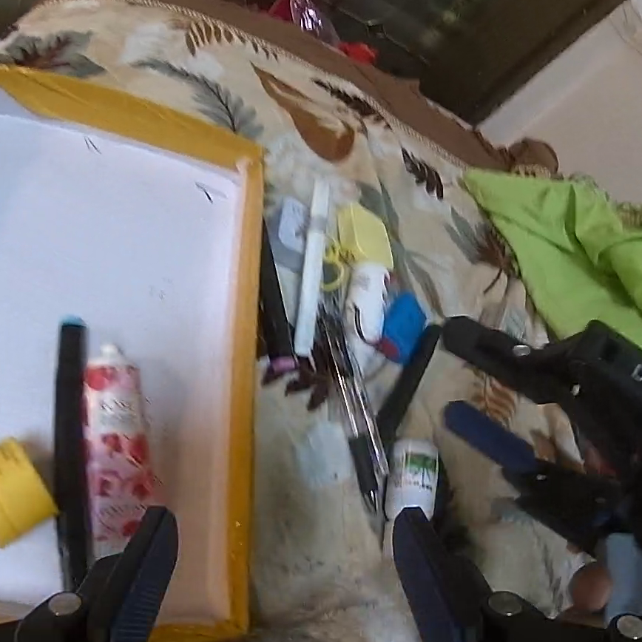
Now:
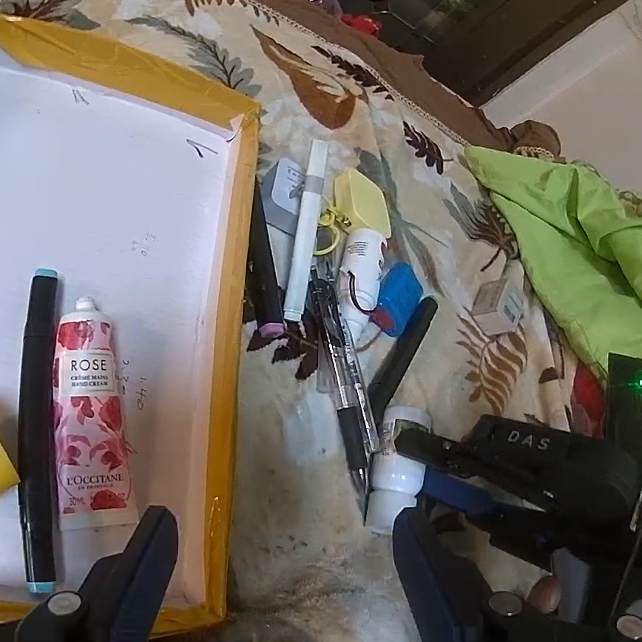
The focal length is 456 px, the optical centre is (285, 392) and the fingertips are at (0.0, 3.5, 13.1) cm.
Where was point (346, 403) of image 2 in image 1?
[356, 431]
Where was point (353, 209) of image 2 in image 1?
[356, 244]
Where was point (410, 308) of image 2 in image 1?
[415, 336]
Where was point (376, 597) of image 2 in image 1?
[388, 608]
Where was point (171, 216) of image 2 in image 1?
[185, 260]
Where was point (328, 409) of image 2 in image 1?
[339, 436]
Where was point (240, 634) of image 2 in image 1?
out of view
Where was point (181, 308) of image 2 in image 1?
[199, 348]
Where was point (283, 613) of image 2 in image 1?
[304, 627]
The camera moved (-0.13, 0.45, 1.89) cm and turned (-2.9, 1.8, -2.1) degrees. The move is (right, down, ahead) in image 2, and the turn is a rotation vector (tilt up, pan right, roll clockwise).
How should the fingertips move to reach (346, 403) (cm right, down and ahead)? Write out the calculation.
Same point in image 1: (356, 431)
Lens distortion: small
Corrected for the turn = (356, 431) rotated by (2.9, -1.8, 2.1) degrees = (340, 410)
Parallax in y = 410 - 403 = 7 px, too small to triangulate
Depth ≈ 27.5 cm
Right of the camera = (x - centre x) * depth / focal length = (346 - 285) * 27.5 / 456 = 3.7 cm
Down from the camera = (y - centre y) * depth / focal length = (403 - 392) * 27.5 / 456 = 0.7 cm
Offset = (right, down, depth) - fingertips = (3.7, 0.7, 27.5) - (0.0, 3.5, 13.1) = (3.7, -2.8, 14.4) cm
Between the fingers? no
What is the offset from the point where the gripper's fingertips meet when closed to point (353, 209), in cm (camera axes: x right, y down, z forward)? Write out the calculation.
Same point in image 1: (356, 244)
Lens distortion: too large to triangulate
Depth ≈ 31.3 cm
Right of the camera ≈ 4.9 cm
Down from the camera ≈ -13.4 cm
Offset = (right, down, depth) - fingertips = (4.9, -13.4, 31.3) - (0.0, 3.5, 13.1) = (4.9, -16.9, 18.2) cm
Between the fingers? no
